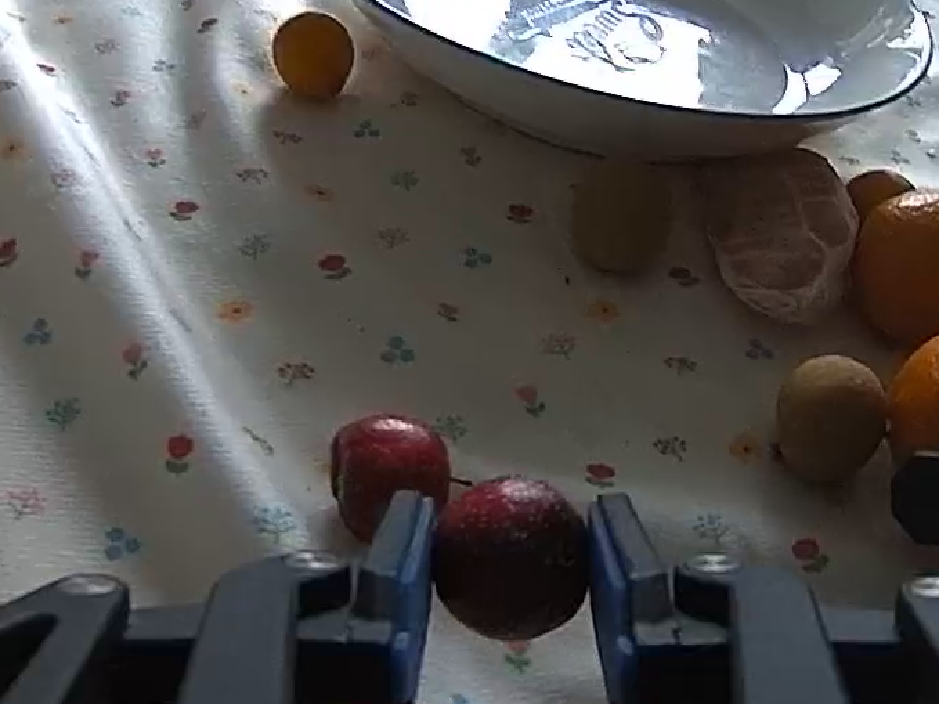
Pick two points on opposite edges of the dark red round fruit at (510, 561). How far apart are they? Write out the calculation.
True size: about 2.3 cm
Opposite edges: (510, 477), (510, 641)
Size in the image = 641 - 477 = 164 px
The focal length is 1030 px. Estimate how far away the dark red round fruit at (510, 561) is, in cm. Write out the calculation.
Distance from the camera = focal length * true size / size in the image = 1030 * 2.3 / 164 = 14.4 cm
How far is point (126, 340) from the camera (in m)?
0.207
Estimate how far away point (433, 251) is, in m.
0.260
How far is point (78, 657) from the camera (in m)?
0.077
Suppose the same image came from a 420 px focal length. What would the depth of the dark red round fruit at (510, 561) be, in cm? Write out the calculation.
Distance from the camera = focal length * true size / size in the image = 420 * 2.3 / 164 = 5.9 cm
